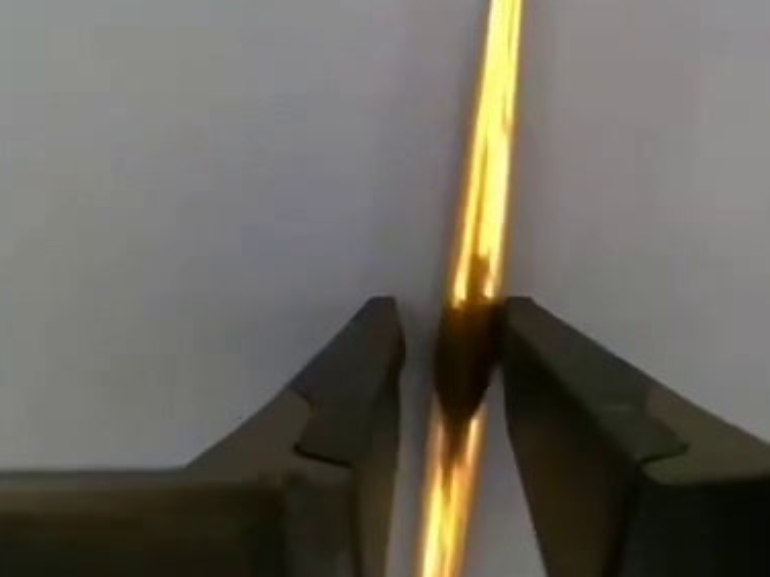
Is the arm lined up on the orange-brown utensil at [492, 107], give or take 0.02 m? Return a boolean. False
